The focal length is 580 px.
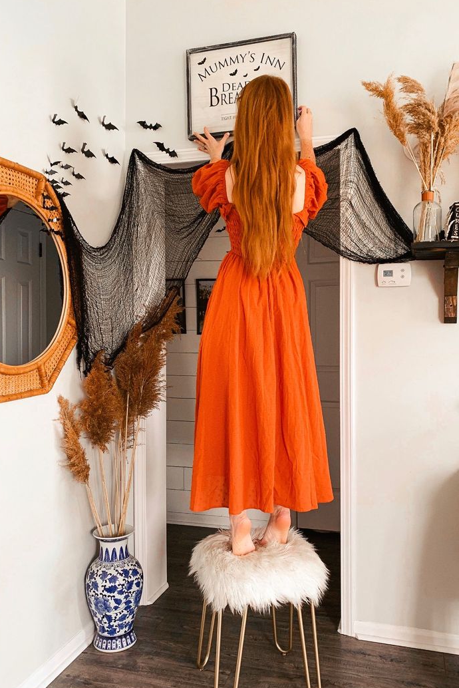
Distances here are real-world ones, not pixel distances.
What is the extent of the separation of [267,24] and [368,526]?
7.32 feet

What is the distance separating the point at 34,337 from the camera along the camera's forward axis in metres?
2.11

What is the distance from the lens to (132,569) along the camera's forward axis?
2412 mm

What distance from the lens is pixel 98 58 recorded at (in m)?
2.54

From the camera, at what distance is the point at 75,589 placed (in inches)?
94.0

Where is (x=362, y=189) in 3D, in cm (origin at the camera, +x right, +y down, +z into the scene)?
(55, -64, 241)

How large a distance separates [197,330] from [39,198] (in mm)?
1971

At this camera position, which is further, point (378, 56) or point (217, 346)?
point (378, 56)

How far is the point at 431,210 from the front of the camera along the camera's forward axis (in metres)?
2.29

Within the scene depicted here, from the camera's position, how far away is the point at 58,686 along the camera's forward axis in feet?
7.03

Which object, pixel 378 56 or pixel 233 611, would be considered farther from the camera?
pixel 378 56

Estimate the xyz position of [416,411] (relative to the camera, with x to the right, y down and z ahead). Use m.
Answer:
(0.79, 0.29, 2.45)

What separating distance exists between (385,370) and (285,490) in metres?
0.79

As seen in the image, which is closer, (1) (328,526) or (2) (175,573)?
(2) (175,573)

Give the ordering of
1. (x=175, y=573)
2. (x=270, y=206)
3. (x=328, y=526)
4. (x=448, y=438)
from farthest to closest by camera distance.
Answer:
1. (x=328, y=526)
2. (x=175, y=573)
3. (x=448, y=438)
4. (x=270, y=206)

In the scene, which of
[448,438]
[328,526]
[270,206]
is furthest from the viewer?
[328,526]

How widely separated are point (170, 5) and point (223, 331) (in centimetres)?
167

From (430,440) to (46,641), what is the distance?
67.6 inches

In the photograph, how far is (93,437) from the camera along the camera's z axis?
2.42m

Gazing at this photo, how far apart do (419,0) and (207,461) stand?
2023 mm

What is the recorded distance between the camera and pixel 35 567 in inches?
83.7

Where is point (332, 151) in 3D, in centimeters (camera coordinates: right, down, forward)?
(43, -80, 241)

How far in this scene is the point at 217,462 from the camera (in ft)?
6.62
